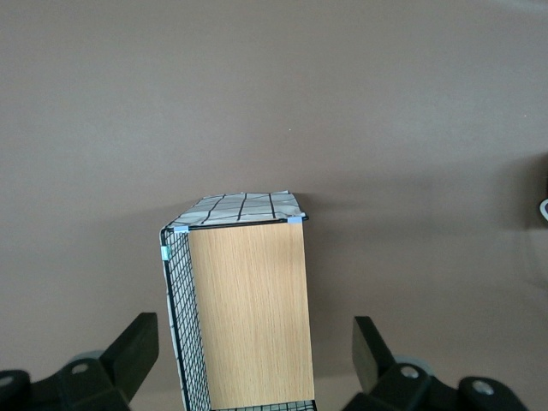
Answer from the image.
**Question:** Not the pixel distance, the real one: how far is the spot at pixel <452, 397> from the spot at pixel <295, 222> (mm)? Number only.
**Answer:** 293

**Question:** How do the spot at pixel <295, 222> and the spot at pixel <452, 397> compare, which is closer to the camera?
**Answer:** spot at pixel <452, 397>

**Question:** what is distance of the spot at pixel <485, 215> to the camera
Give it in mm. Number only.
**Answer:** 589

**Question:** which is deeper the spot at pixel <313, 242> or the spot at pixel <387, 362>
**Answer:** spot at pixel <313, 242>

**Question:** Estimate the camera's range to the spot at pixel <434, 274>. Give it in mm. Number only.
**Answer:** 602

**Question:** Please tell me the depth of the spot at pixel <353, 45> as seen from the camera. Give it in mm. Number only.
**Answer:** 540

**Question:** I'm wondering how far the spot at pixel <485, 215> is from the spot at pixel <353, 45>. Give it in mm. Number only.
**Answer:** 375

